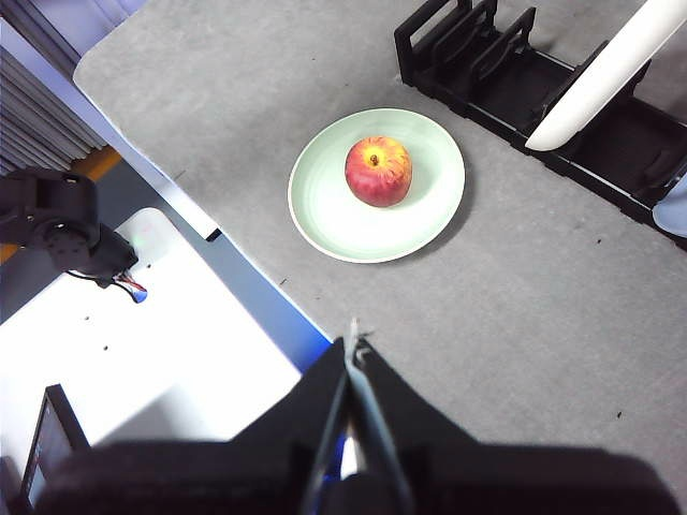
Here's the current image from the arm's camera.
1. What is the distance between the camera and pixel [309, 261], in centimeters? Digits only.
54.5
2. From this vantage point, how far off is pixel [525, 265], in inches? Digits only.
19.3
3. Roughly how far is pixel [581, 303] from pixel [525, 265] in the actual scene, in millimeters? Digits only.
62
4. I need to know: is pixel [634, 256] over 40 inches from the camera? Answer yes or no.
no
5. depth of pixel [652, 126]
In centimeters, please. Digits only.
51.4
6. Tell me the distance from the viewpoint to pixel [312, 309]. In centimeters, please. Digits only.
52.0
